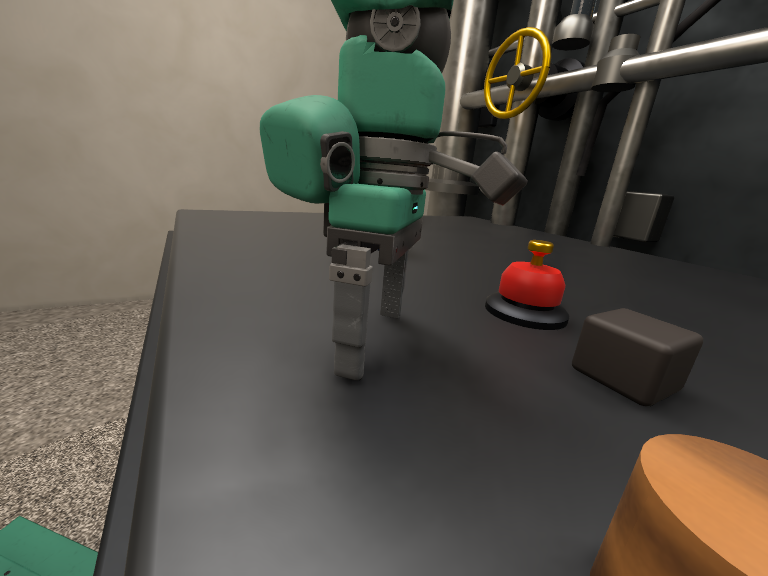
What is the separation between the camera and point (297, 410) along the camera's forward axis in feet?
0.67

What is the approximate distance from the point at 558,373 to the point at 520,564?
0.17m

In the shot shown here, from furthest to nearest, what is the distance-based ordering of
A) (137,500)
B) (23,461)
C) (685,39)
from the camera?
(23,461)
(685,39)
(137,500)

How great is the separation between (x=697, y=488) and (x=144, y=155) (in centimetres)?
276.0

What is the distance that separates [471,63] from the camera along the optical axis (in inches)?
50.60

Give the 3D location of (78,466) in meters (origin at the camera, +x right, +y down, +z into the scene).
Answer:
(-1.010, 0.590, 1.110)

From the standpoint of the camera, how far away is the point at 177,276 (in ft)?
1.35

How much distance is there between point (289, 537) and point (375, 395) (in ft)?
0.33

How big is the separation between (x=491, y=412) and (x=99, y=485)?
138.4 centimetres

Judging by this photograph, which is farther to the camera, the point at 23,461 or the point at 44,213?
the point at 44,213

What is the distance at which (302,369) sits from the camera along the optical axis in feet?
0.81

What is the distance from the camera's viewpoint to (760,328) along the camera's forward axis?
419 millimetres

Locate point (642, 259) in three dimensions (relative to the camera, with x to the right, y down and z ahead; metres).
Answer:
(0.626, -0.069, 0.813)

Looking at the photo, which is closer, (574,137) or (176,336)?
(176,336)

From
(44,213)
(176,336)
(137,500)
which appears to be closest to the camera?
(137,500)

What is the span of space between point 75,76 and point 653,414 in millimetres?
2836

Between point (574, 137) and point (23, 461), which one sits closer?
point (574, 137)

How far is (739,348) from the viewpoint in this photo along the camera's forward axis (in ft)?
1.16

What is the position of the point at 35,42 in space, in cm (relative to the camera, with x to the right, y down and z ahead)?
(-184.3, -129.8, 177.5)

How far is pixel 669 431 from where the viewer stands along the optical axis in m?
0.22

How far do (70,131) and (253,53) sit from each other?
1191 millimetres

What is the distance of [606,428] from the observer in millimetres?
215

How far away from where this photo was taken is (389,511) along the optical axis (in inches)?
5.87
